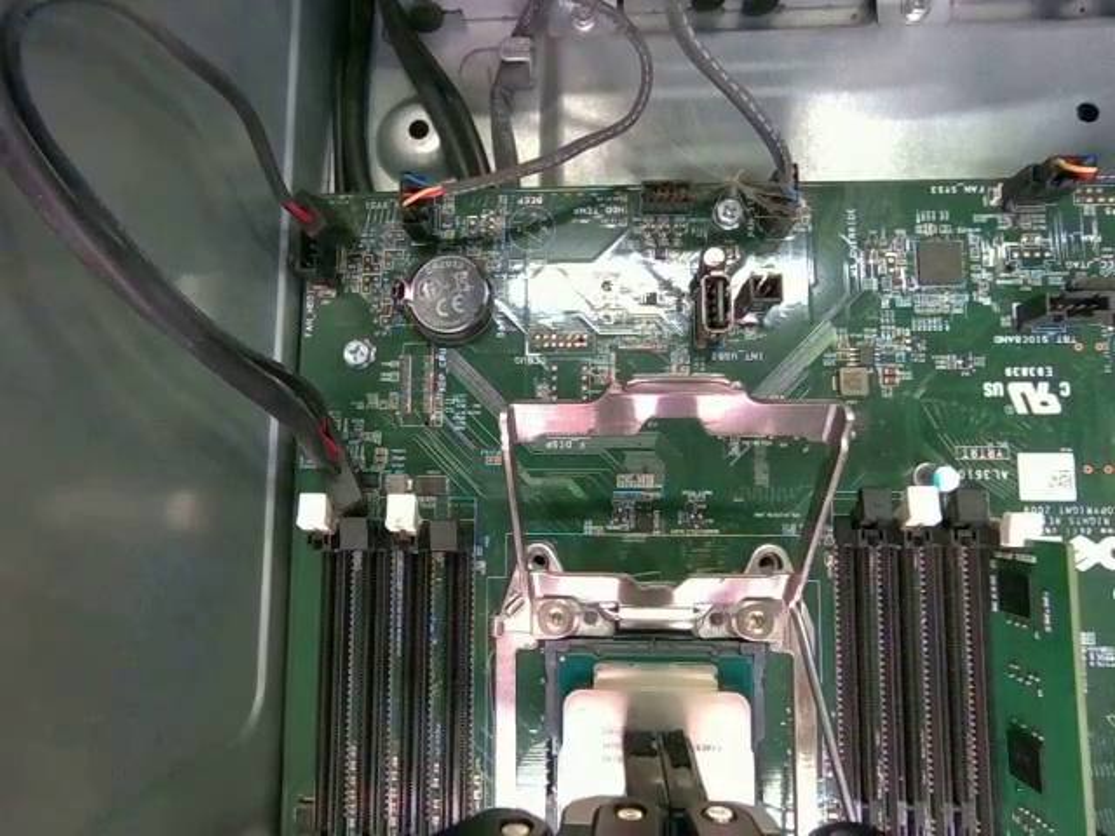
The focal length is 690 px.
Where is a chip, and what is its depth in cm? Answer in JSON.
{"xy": [938, 256], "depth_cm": 17.0}
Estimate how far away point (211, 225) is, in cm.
14.4
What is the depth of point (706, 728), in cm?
15.4
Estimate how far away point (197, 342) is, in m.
0.106
